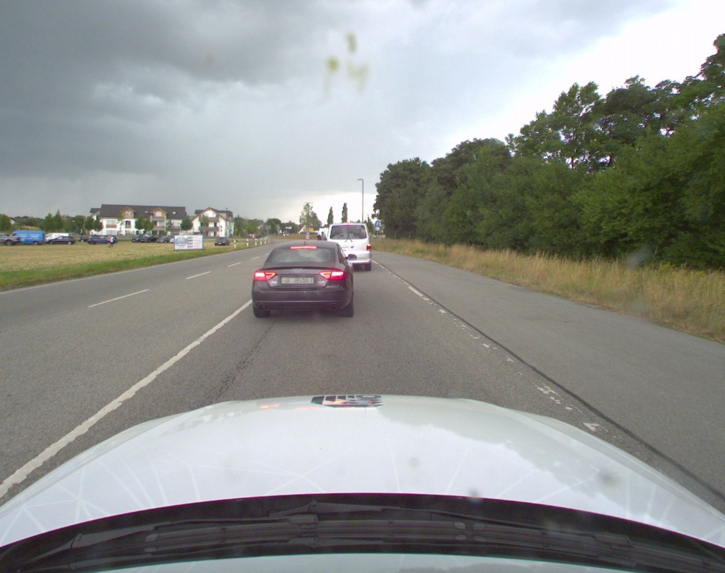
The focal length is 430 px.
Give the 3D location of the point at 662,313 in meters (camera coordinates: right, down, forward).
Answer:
(5.87, 0.48, 8.89)

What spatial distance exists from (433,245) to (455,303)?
984 inches

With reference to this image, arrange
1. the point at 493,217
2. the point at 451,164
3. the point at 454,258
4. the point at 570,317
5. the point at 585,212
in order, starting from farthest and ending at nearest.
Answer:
the point at 451,164
the point at 493,217
the point at 454,258
the point at 585,212
the point at 570,317

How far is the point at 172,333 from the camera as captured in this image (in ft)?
21.9

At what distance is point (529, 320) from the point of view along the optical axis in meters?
7.94

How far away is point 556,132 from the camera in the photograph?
30943mm

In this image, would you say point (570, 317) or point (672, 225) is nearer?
point (570, 317)

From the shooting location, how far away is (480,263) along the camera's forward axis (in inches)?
778

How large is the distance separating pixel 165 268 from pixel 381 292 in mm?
13677

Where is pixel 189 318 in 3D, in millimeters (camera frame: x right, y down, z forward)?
(-3196, 567, 7853)

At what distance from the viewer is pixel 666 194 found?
55.5 feet

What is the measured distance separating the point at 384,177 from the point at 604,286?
69828 mm

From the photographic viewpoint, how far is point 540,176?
70.0 feet

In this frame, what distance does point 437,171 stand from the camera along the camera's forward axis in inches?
1979

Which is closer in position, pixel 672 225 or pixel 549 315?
pixel 549 315

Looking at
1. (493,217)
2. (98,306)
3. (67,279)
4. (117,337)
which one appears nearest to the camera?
(117,337)

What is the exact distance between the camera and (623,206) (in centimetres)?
1637

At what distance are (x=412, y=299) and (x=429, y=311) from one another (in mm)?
1447

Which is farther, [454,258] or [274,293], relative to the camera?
[454,258]

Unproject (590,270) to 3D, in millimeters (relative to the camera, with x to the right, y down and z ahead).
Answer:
(7067, -546, 13863)

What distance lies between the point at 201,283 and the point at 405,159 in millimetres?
68899

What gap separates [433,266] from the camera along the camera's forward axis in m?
21.2

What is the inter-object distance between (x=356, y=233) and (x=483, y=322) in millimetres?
9996
